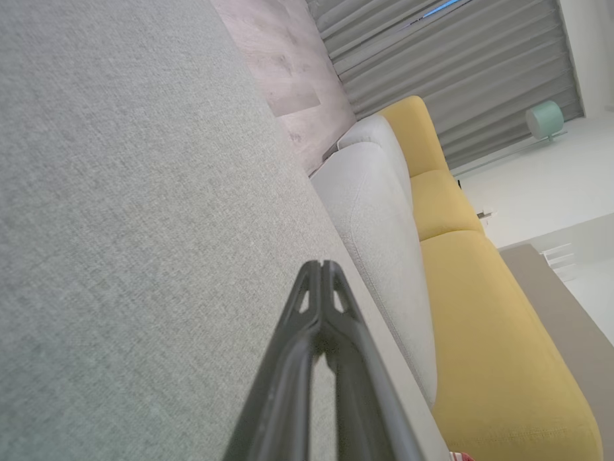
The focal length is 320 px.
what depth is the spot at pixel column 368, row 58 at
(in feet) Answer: 10.8
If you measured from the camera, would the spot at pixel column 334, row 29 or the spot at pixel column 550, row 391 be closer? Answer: spot at pixel column 550, row 391
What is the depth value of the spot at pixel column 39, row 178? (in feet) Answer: 0.4
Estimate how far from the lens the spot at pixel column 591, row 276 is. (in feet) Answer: 5.4
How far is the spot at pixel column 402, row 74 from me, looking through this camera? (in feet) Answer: 10.7
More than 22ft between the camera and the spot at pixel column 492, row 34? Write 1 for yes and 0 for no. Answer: 0
